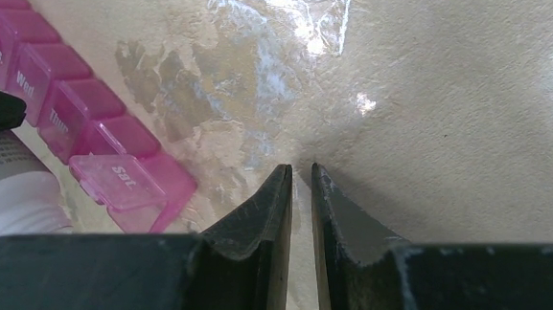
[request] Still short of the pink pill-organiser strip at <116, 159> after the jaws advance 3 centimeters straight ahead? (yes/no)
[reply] No.
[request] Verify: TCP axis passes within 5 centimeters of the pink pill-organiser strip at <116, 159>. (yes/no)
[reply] No.
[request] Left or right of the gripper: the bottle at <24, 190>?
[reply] Left.
